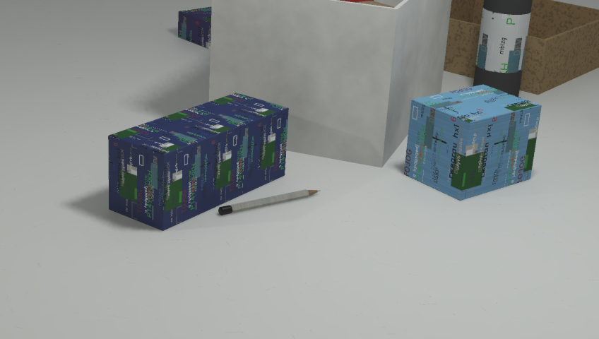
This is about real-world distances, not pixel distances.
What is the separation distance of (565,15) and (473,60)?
237mm

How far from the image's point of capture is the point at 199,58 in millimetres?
1440

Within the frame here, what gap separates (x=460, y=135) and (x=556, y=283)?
196mm

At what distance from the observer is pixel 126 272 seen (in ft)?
2.789

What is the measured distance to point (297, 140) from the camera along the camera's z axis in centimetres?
112.2

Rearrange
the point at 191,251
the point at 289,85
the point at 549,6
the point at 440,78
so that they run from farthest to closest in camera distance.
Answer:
the point at 549,6 > the point at 440,78 > the point at 289,85 > the point at 191,251

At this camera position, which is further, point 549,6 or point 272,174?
point 549,6

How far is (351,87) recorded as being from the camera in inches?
42.56

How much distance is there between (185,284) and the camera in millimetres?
837

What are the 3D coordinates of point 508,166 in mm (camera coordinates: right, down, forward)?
(212, -3, 1061)

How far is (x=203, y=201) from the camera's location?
961 mm

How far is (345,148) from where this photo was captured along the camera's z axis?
1.107m

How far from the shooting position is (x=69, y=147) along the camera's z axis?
110.1 centimetres

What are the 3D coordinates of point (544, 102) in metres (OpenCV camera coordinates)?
(0.317, -0.086, 1.348)

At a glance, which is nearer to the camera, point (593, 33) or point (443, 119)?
point (443, 119)

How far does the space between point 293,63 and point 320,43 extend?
38 mm

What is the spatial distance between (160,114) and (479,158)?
39.3cm
